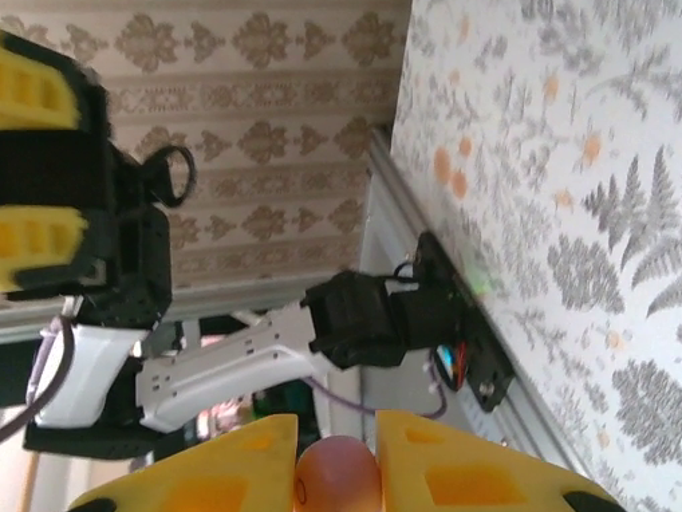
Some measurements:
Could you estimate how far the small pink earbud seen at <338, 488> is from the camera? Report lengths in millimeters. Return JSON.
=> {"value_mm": 84}
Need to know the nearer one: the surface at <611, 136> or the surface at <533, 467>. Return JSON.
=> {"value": "surface at <533, 467>"}
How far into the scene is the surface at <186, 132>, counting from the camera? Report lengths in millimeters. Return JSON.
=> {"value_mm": 680}
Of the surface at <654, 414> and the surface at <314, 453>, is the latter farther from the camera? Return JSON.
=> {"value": false}
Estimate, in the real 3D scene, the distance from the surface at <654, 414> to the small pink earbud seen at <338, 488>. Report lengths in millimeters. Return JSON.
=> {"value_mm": 294}
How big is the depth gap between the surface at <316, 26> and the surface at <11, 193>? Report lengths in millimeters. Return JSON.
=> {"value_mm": 435}
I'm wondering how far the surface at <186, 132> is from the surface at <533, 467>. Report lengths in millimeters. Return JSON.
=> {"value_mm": 678}
